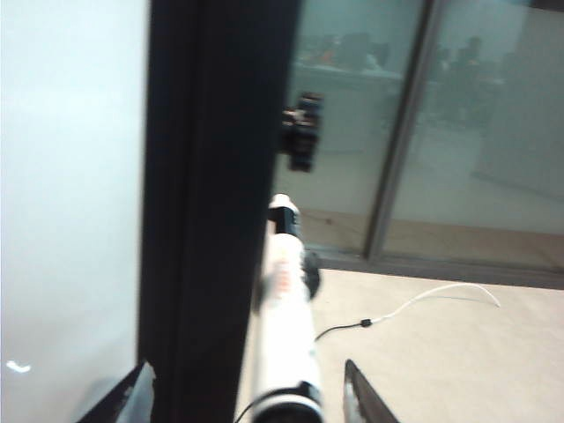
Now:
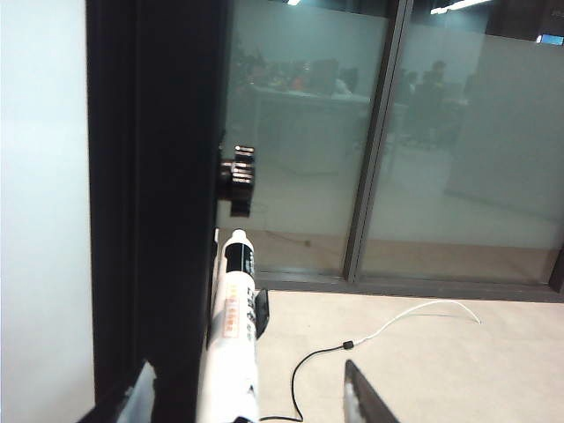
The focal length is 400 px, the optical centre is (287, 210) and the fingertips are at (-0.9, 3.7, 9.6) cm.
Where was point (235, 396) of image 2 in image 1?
[293, 360]
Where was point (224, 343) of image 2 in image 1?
[278, 304]
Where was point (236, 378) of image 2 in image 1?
[293, 341]
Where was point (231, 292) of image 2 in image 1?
[280, 254]
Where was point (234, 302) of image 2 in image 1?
[285, 264]
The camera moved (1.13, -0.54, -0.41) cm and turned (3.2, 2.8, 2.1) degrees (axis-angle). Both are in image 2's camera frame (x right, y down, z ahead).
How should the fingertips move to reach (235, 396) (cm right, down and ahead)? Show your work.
In image 1: (293, 360)
Lens distortion: small
Without the rotation = (293, 360) rotated by (-3.2, -2.8, -2.1) degrees = (279, 386)
Shift in x = 279 - 235 = 44 px
Pixels from centre = 279 - 287 = -8 px
Depth = (focal length * move right - pixels from centre * move ahead) / shift = (400 * 1.13 - (-8) * (-0.41)) / 44 = (452 - 3.28) / 44 = 448.72 / 44 = 10.2 cm
Right of the camera = (x - centre x) * depth / focal length = (235 - 287) * 10.2 / 400 = -1.3 cm
Down from the camera = (y - centre y) * depth / focal length = (396 - 210) * 10.2 / 400 = 4.7 cm
From the fingertips = (right, down, depth) - fingertips = (-1.3, 4.7, 10.2) - (-0.9, 3.7, 9.6) = (-0.4, 1.0, 0.6) cm
If I closed now, would that point be between the fingertips? maybe
